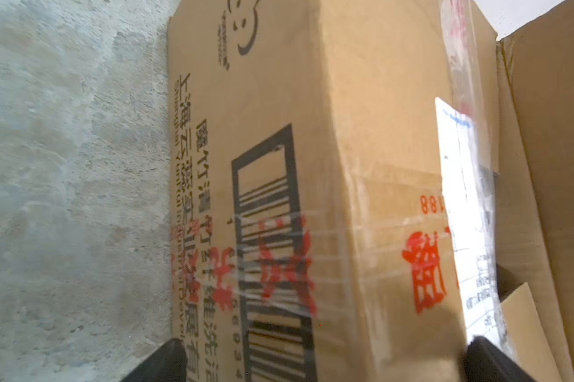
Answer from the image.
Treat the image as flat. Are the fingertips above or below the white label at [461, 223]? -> below
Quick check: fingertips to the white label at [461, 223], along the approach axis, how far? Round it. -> 1 inch
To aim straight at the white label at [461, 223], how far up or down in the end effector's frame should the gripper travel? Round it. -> up 1 inch
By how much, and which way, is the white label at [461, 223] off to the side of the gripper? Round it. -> right 2 inches
